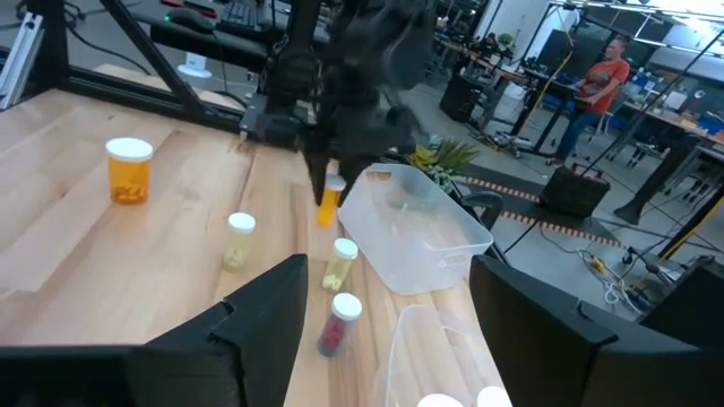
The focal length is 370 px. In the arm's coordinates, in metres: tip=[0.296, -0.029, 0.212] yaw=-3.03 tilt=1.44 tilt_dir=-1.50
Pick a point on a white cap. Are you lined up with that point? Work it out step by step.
White cap: at (127, 148)
Going straight down, the gripper lands: below the image
Error right in the image ~ -0.233 m
Error up in the image ~ 0.291 m
Image right, in the arm's axes = (cos(yaw), sin(yaw)) = (cos(-3.03), sin(-3.03)) = (-0.994, -0.111)
Image up, in the arm's axes = (-sin(yaw), cos(yaw)) = (0.111, -0.994)
Move = error right * image right + error up * image up = -0.233 * (-0.994, -0.111) + 0.291 * (0.111, -0.994) = (0.264, -0.263) m
Target = tip + move = (0.296, -0.029) + (0.264, -0.263) = (0.560, -0.292) m
Distance to move = sqrt(0.264**2 + (-0.263)**2) = 0.373 m
Lined up (within 0.02 m)? 0.373 >= 0.02, so no
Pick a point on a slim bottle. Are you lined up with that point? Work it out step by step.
Slim bottle: at (345, 248)
Going straight down, the gripper lands: below the image
Error right in the image ~ 0.023 m
Error up in the image ~ 0.234 m
Image right, in the arm's axes = (cos(yaw), sin(yaw)) = (cos(-3.03), sin(-3.03)) = (-0.994, -0.111)
Image up, in the arm's axes = (-sin(yaw), cos(yaw)) = (0.111, -0.994)
Move = error right * image right + error up * image up = 0.023 * (-0.994, -0.111) + 0.234 * (0.111, -0.994) = (0.003, -0.235) m
Target = tip + move = (0.296, -0.029) + (0.003, -0.235) = (0.299, -0.264) m
Distance to move = sqrt(0.003**2 + (-0.235)**2) = 0.235 m
Lined up (within 0.02 m)? 0.235 >= 0.02, so no
